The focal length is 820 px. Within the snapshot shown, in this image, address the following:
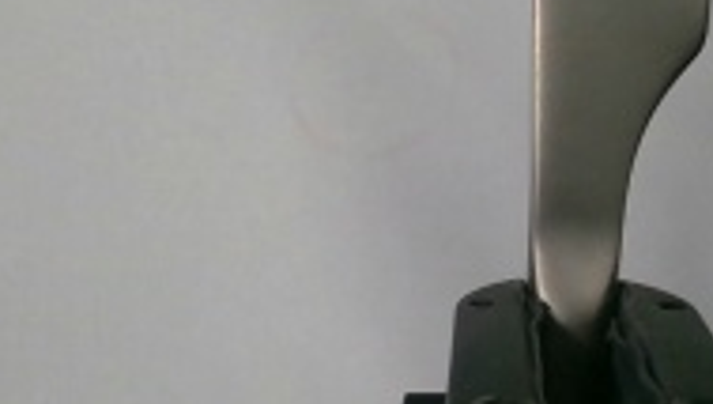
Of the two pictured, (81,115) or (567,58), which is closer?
(567,58)

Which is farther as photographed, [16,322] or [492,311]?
[16,322]

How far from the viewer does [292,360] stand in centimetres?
16.8

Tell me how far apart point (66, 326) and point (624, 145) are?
0.456 ft

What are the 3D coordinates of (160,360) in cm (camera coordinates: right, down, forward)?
(-4.0, 3.3, 17.7)

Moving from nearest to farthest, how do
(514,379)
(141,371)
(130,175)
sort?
(514,379), (141,371), (130,175)

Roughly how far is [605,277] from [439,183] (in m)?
0.090

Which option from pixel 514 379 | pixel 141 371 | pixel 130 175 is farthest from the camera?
pixel 130 175

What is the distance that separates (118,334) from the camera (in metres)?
0.182

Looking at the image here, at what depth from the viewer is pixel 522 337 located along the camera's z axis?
83mm

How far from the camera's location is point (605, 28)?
88mm

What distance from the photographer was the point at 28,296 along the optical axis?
0.193m

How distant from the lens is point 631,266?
0.156m

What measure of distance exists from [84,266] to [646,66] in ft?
0.465

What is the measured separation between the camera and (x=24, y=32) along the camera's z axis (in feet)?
0.745

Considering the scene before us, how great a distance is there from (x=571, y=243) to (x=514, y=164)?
0.087 meters

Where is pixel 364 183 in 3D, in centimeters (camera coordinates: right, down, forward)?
(0.2, -0.4, 18.1)

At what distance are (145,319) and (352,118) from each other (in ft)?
0.205

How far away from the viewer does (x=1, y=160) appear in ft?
0.693

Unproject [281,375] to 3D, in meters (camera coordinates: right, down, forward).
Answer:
(-0.015, 0.035, 0.167)

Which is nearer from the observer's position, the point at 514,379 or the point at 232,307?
the point at 514,379

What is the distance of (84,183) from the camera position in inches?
7.95
